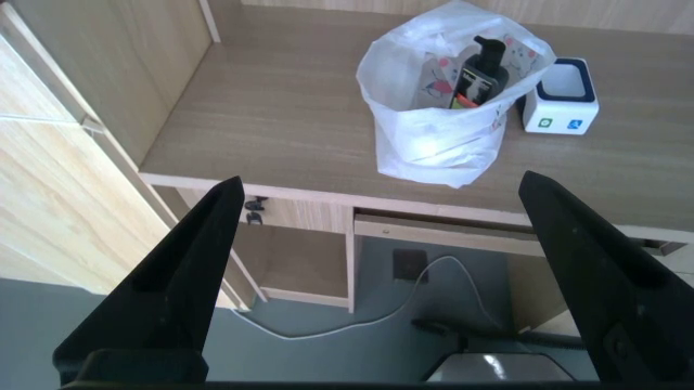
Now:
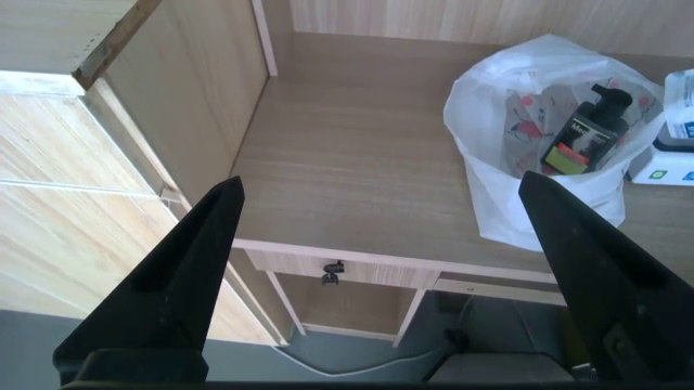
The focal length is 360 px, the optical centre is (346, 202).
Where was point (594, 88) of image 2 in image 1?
[476, 39]
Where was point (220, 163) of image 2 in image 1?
[154, 111]
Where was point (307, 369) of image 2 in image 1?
[268, 334]
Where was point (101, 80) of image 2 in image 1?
[7, 5]
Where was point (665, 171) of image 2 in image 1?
[550, 119]
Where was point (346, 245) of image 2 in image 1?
[261, 181]
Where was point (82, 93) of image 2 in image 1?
out of view
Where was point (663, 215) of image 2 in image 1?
[550, 158]
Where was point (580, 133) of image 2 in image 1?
[470, 82]
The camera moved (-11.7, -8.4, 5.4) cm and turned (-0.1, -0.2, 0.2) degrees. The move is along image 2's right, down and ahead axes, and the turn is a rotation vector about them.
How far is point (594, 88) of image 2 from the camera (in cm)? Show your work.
Same point in image 1: (476, 39)
Lens distortion: small
Without the rotation = (476, 39) rotated by (0.1, 0.2, -0.2) degrees = (477, 38)
Disparity in x = 477 - 594 = -117 px
Pixels from centre = 477 - 346 = 131 px
Depth = (focal length * move right - pixels from centre * move ahead) / disparity = (360 * (-11.7) - 131 * 5.4) / (-117) = (-4212 - 707.4) / (-117) = -4919.4 / (-117) = 42.0 cm
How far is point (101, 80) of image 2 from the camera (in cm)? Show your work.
Same point in image 1: (7, 5)
Lens distortion: small
Without the rotation = (7, 5) rotated by (0.1, 0.2, -0.2) degrees = (8, 6)
Disparity in x = 8 - 101 = -93 px
Pixels from centre = 8 - 346 = -338 px
Depth = (focal length * move right - pixels from centre * move ahead) / disparity = (360 * (-11.7) - (-338) * 5.4) / (-93) = (-4212 - (-1825.2)) / (-93) = -2386.8 / (-93) = 25.7 cm
